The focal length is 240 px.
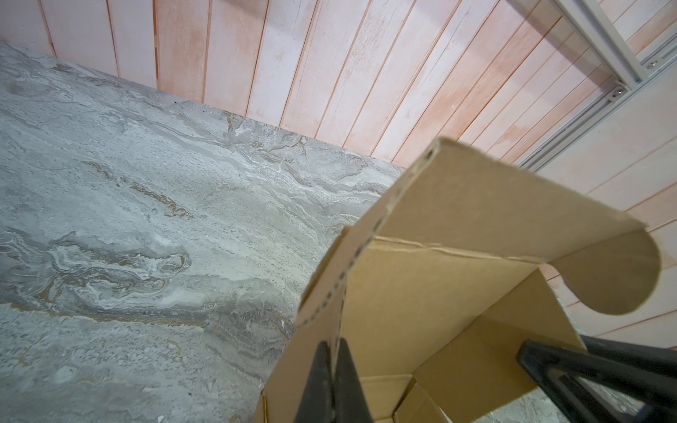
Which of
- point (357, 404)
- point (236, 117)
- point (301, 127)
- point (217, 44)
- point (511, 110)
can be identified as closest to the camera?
point (357, 404)

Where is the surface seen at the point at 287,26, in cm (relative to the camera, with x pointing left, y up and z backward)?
(6.8, 27.0, -35.9)

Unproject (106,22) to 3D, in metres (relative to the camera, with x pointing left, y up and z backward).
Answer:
(0.301, 0.242, -0.315)

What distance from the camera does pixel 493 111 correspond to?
548 mm

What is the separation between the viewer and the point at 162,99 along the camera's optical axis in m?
0.37

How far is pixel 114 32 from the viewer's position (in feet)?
1.06

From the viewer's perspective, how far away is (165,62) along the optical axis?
35.9 centimetres

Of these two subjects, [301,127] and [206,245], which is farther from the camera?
[301,127]

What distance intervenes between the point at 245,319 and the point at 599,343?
0.26 metres

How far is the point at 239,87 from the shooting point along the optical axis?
40.4 centimetres

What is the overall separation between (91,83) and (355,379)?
0.48 metres

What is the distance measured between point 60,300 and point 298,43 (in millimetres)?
405

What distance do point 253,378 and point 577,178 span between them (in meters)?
0.83

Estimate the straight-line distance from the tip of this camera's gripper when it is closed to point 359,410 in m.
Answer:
0.04

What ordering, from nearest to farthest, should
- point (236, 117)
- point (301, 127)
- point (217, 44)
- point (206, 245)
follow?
point (206, 245) < point (217, 44) < point (236, 117) < point (301, 127)

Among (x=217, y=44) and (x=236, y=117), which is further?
(x=236, y=117)

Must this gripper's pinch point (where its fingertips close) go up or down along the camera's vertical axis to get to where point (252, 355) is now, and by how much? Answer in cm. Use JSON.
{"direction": "down", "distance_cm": 6.9}

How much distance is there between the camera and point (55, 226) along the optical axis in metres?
0.21

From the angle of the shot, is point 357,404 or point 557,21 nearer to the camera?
point 357,404

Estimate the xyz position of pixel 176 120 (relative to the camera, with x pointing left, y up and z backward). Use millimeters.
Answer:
(232, 133, -353)

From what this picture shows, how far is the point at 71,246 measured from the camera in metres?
0.21

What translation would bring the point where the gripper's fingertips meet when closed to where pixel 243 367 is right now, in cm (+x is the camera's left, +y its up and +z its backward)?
(7.9, -7.4, -11.4)

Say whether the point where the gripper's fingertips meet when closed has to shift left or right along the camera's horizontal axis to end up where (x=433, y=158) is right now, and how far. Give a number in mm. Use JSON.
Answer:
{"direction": "right", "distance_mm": 24}

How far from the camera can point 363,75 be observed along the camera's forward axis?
433 mm

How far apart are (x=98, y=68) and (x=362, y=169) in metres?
0.45

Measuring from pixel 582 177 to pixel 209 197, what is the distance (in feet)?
2.75

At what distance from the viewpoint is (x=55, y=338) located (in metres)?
0.17
